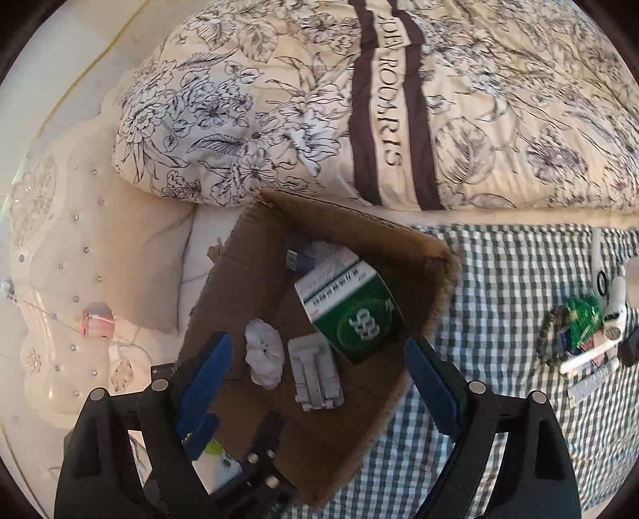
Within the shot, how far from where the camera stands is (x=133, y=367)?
493 mm

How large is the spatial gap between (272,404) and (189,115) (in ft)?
1.624

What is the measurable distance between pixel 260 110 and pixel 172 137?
0.175 meters

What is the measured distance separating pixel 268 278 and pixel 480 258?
0.276 metres

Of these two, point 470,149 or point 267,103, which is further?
point 267,103

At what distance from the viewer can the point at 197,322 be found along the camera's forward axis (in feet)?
0.781

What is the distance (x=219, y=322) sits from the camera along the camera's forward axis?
10.23 inches

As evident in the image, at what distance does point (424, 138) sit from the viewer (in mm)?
268

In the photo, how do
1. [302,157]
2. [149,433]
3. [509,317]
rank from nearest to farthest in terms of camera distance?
[149,433] < [509,317] < [302,157]

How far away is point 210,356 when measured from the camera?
3.43 inches

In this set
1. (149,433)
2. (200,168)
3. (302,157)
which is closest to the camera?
(149,433)

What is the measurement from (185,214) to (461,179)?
54.3cm

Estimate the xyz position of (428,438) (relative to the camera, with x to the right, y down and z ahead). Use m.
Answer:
(0.138, 0.223, 0.242)

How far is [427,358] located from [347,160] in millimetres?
275

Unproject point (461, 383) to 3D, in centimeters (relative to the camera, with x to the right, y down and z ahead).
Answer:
(5.1, 4.3, 7.3)

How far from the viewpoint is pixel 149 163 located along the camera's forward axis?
1.211 ft

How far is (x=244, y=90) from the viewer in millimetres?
339

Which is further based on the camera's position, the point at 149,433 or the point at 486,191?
the point at 486,191

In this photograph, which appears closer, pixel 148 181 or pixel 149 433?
pixel 149 433

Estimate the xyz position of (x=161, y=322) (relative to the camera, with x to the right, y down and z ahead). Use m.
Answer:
(-0.375, 0.127, 0.473)

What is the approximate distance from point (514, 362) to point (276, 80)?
569 millimetres

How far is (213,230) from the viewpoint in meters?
0.498

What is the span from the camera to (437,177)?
0.896 ft
